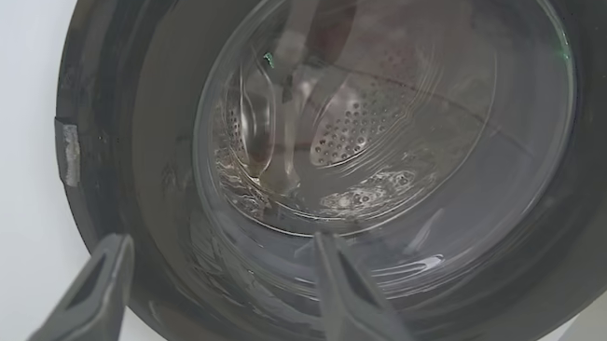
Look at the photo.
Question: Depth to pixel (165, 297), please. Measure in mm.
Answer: 382

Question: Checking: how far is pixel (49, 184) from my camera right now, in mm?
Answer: 347

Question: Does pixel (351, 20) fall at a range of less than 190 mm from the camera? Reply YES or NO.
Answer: NO.

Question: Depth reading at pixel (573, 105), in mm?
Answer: 389

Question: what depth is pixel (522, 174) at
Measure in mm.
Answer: 432

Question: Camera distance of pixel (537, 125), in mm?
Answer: 413

